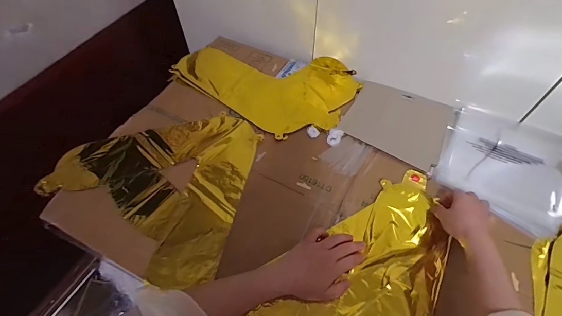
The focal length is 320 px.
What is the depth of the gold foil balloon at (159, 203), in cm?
58.9
